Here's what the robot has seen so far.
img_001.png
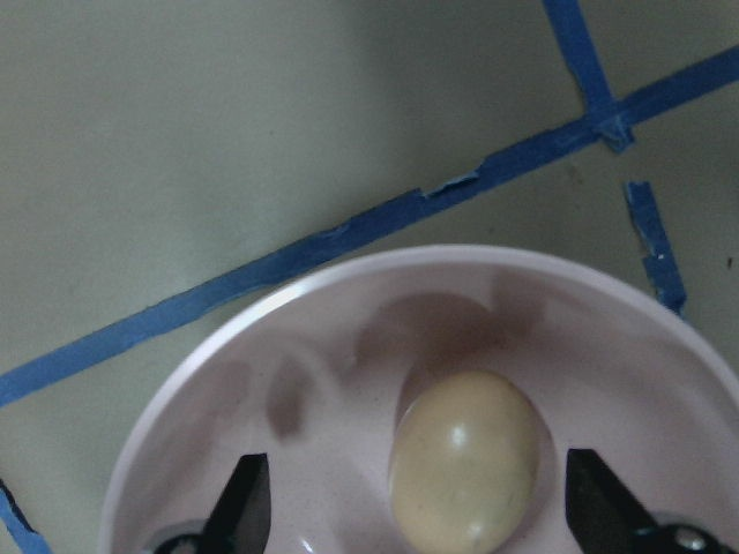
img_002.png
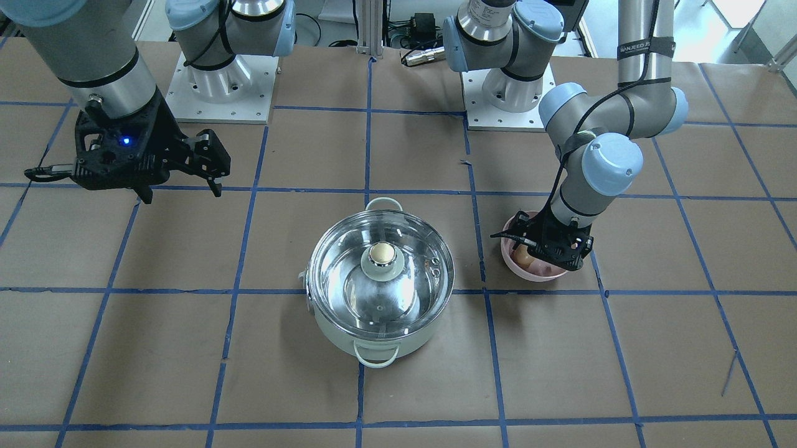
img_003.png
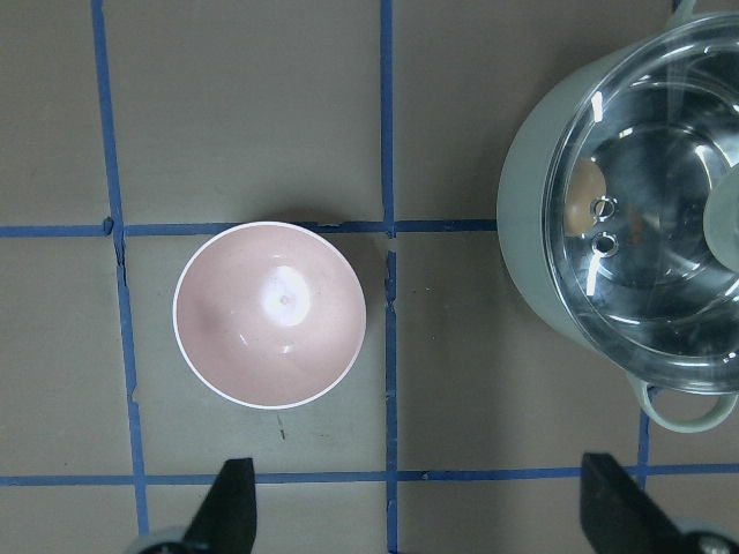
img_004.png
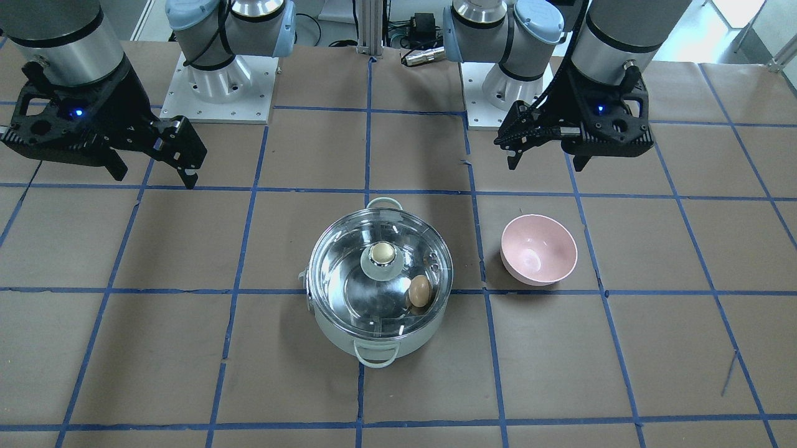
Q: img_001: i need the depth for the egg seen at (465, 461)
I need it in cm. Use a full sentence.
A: Judging by eye, the egg seen at (465, 461) is 14.7 centimetres from the camera.
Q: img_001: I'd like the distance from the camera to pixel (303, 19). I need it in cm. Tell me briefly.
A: Pixel (303, 19) appears at a camera distance of 15.9 centimetres.
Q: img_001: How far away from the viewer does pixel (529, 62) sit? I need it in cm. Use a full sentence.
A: The estimated depth of pixel (529, 62) from the camera is 16.3 centimetres.
